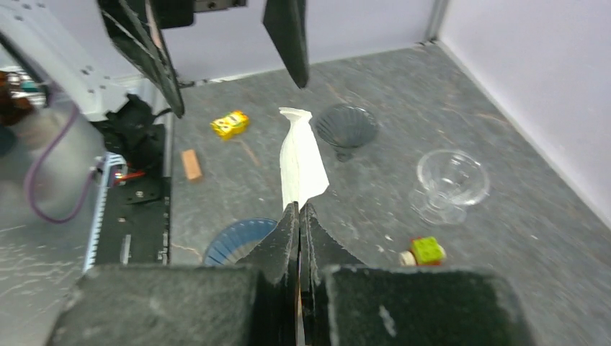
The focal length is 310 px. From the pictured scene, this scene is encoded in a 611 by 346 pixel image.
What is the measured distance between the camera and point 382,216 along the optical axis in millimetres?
530

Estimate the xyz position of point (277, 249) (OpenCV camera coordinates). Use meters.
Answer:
(-0.008, 0.022, 0.089)

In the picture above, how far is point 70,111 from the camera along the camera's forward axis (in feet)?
2.374

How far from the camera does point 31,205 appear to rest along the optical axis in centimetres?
56.6

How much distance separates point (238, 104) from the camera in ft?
2.353

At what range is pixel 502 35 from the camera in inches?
26.34

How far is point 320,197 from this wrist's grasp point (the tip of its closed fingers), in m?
0.410

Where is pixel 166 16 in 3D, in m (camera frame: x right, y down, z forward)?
(-0.096, -0.110, 0.216)

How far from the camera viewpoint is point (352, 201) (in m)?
0.550

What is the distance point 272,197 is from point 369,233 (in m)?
0.181

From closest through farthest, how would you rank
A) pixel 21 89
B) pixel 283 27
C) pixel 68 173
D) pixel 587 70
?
1. pixel 283 27
2. pixel 587 70
3. pixel 68 173
4. pixel 21 89

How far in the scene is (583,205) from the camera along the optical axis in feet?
1.729

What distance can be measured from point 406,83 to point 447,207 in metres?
0.343

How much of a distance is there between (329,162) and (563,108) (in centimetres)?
44.1

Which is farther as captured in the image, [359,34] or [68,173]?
[359,34]

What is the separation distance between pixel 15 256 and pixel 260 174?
42.1cm

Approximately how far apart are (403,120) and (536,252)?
1.100ft

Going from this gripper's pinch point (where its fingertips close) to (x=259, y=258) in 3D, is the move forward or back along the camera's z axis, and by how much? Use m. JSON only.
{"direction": "back", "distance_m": 0.067}

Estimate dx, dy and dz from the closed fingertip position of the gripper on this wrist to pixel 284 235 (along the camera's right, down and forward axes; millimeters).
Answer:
(-5, 3, -49)

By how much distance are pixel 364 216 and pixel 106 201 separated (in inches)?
18.29

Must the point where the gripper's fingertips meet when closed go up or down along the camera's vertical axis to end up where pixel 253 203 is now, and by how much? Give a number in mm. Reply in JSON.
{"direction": "down", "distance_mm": 36}

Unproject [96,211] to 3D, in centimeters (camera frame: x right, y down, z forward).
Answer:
(-37.1, 6.7, 55.3)

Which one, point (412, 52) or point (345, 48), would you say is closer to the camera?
point (412, 52)

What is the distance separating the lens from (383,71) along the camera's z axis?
77.4 cm

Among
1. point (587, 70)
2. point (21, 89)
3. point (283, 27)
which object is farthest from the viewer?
point (21, 89)

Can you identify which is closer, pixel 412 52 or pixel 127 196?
pixel 127 196

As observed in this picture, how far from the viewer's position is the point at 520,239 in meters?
0.494
